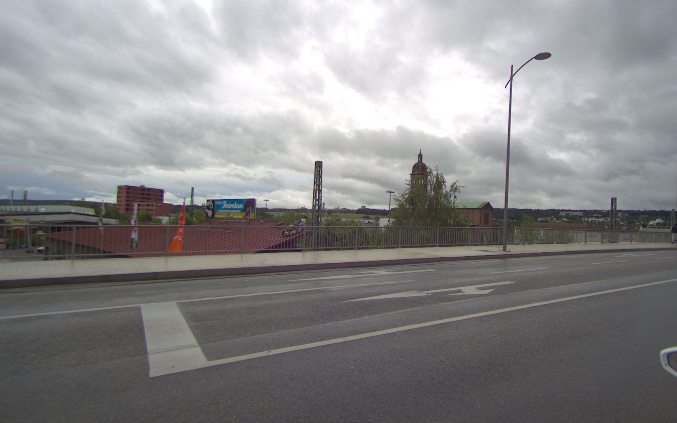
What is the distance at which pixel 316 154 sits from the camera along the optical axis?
21.8m

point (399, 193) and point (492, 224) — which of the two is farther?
point (399, 193)

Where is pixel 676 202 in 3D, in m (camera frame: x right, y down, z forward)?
(27.11, -0.88, 28.03)

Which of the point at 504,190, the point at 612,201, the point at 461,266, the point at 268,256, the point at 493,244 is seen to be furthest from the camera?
the point at 612,201

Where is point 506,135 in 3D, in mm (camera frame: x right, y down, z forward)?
(7955, -3659, 16732)

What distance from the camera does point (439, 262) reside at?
9203 millimetres

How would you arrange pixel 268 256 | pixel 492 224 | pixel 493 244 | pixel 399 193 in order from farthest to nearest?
pixel 399 193, pixel 492 224, pixel 493 244, pixel 268 256

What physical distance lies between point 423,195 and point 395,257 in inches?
710

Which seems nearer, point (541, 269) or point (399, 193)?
point (541, 269)

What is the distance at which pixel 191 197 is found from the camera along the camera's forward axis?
73.5 metres

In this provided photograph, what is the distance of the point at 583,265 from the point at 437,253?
179 inches

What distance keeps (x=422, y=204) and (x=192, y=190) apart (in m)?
59.6

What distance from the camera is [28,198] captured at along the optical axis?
378 inches

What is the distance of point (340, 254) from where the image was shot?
429 inches

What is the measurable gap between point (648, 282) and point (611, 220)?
44.7m

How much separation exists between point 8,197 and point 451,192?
25245mm

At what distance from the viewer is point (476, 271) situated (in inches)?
308

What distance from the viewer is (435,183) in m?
27.0

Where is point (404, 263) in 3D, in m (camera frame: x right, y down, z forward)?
(1.54, 1.14, 8.38)

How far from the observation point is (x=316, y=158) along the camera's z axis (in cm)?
2195

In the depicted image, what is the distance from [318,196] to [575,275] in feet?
53.9

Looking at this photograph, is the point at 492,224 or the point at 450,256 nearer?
the point at 450,256

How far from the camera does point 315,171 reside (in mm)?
21937
